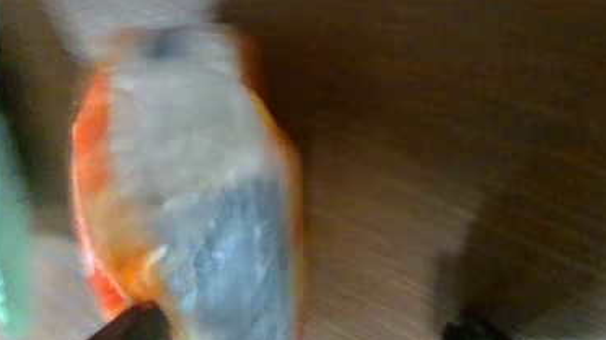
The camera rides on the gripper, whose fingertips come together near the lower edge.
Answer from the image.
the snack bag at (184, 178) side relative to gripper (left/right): Left
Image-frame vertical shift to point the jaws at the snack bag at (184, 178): Up
